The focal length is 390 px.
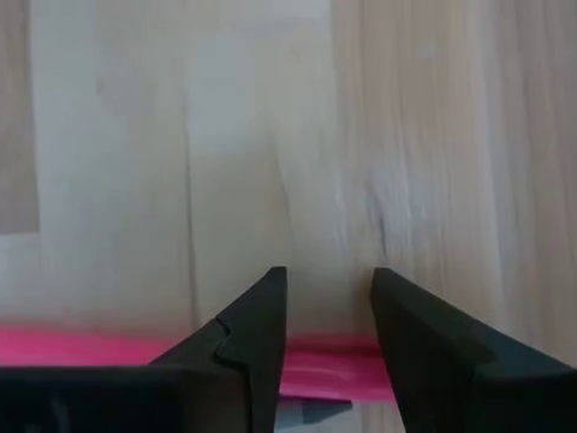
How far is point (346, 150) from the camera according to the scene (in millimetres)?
98

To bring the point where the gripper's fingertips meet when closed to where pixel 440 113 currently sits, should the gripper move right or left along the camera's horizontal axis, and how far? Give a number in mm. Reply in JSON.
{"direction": "right", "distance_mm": 27}

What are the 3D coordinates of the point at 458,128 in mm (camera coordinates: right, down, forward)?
(43, -23, 99)

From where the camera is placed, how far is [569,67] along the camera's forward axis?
0.337 ft

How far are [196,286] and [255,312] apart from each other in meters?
0.03

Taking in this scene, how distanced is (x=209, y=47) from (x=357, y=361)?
87 mm

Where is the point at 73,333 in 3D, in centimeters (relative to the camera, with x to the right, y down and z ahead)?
(-5.4, 2.9, 9.8)

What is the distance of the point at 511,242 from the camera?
102 millimetres

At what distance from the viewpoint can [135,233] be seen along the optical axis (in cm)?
9.7

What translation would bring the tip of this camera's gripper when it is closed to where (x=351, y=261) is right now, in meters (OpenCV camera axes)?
(0.004, -0.008, -0.010)

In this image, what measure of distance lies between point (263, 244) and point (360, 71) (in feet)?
0.16

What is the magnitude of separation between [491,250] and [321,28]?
0.236 ft

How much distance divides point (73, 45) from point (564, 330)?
5.78 inches

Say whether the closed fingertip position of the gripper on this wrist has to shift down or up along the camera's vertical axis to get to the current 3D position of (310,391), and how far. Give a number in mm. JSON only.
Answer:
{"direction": "down", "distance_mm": 25}

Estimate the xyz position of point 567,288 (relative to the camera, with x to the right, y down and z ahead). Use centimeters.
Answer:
(7.5, 1.9, 10.3)

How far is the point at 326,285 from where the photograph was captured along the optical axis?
99 millimetres

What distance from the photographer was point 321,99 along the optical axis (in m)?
0.10

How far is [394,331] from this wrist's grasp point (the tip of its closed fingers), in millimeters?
25

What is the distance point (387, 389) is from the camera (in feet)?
0.32

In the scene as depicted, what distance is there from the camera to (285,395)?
0.10 metres

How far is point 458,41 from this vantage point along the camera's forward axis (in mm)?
102

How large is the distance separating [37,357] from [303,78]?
9.5 centimetres
